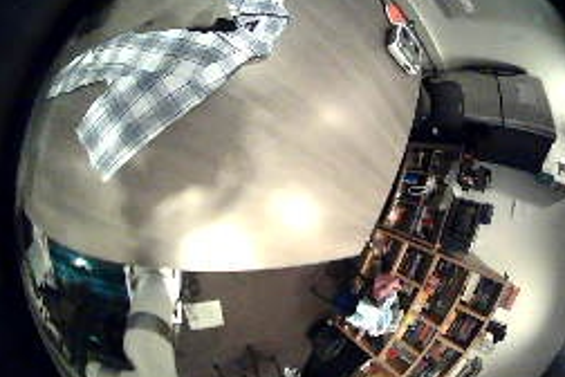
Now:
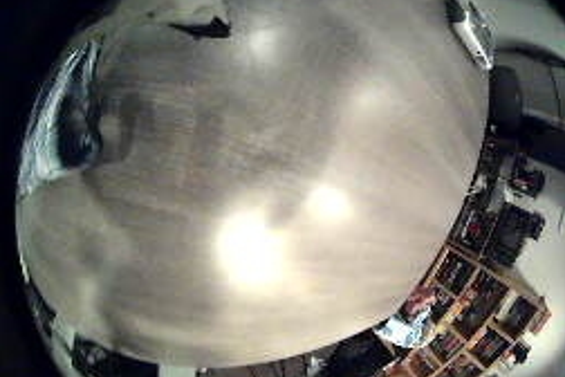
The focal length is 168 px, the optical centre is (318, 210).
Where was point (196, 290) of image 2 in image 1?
[230, 153]
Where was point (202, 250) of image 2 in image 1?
[246, 124]
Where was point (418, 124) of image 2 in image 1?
[357, 98]
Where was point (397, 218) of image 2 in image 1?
[349, 148]
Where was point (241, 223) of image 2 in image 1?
[270, 116]
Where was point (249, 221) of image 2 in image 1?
[274, 116]
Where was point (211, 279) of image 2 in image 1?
[243, 146]
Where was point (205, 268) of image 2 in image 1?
[243, 136]
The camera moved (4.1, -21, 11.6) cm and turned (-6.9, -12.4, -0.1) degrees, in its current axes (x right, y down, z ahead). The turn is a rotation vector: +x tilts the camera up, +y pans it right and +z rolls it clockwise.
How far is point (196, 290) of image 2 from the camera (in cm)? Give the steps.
Match in image 1: (230, 153)
Lens distortion: too large to triangulate
Estimated depth ≈ 14.4 cm
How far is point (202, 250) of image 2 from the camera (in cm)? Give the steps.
Match in image 1: (246, 124)
Lens distortion: too large to triangulate
Estimated depth ≈ 13.4 cm
